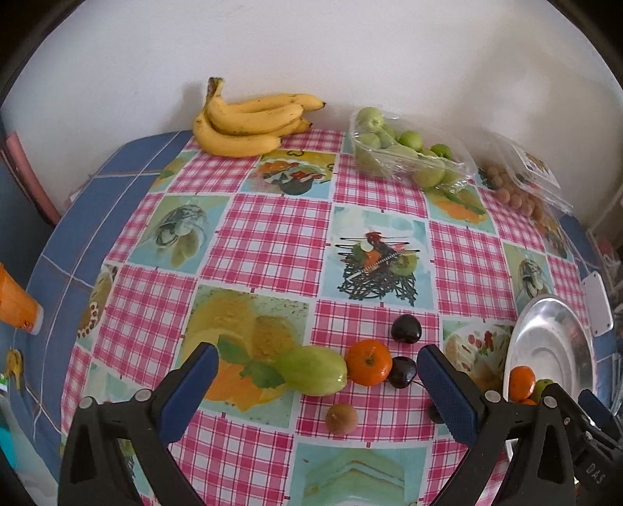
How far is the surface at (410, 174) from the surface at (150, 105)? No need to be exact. 55 centimetres.
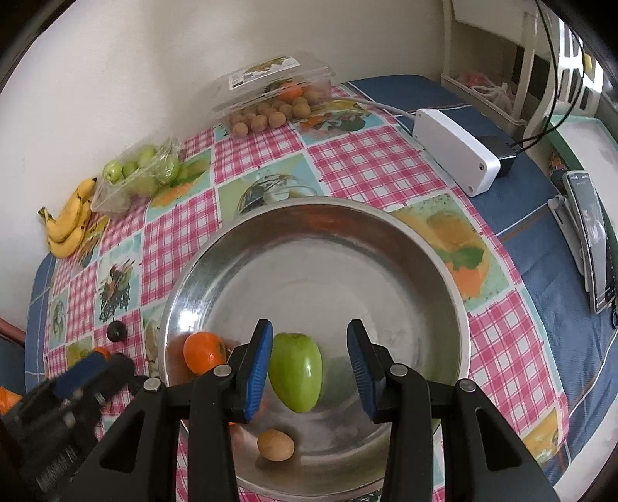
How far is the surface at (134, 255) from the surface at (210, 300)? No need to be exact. 16 centimetres.
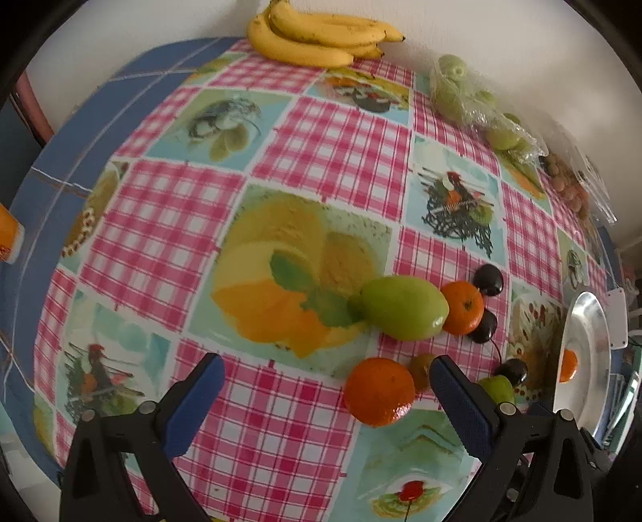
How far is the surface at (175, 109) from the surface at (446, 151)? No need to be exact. 29 centimetres.
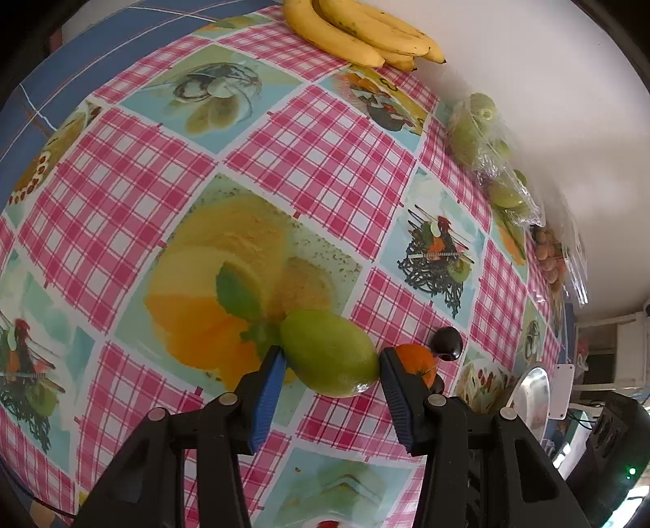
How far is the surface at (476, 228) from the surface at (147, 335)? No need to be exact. 29 centimetres.
